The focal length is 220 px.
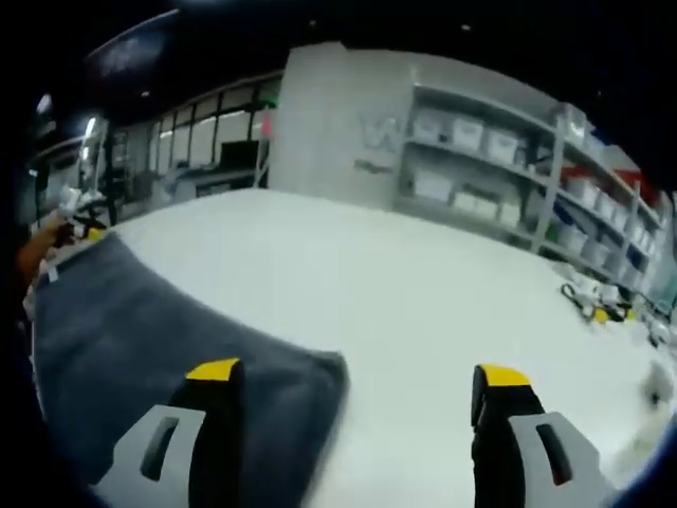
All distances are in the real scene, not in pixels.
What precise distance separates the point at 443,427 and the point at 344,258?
350mm

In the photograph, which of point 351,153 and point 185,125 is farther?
point 185,125

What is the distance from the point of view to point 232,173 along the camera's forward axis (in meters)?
2.181

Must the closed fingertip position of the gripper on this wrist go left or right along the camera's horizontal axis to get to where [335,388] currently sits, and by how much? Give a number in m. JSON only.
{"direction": "left", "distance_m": 0.026}

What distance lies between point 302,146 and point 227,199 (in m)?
2.114

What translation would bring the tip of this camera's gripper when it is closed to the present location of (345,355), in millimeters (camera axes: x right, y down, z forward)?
(-19, 41, 99)

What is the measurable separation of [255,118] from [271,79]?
754 millimetres

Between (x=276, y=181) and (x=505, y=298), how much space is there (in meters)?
3.000

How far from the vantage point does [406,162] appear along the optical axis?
91.60 inches

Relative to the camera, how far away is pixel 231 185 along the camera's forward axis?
222.2cm

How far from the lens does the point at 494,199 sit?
2160 mm

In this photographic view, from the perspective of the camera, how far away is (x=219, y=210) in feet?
2.201

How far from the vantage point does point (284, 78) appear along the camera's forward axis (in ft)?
6.924

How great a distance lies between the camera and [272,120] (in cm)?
234.4

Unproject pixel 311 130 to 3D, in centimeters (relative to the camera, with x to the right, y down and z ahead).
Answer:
(-51.6, -168.7, 243.2)

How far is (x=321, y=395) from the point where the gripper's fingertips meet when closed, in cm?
8.4

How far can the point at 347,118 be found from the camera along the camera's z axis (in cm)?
229.1

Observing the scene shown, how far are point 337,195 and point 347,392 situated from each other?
8.863 feet

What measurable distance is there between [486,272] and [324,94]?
2829mm

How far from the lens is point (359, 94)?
2132 mm

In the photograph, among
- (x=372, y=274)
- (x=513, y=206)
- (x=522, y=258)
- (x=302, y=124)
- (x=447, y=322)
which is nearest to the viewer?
(x=447, y=322)

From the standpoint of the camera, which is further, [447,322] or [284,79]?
[284,79]

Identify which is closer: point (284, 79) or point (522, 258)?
point (522, 258)

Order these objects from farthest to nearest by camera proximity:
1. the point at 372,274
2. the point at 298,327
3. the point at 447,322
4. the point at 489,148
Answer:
the point at 489,148 > the point at 372,274 > the point at 447,322 > the point at 298,327

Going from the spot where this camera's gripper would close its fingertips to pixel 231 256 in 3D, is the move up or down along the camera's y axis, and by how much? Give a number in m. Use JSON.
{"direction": "up", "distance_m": 0.071}

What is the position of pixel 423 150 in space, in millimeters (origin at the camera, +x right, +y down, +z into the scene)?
(802, -1285, 2211)

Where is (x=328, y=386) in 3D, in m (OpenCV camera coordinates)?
(-0.022, 0.110, 0.181)
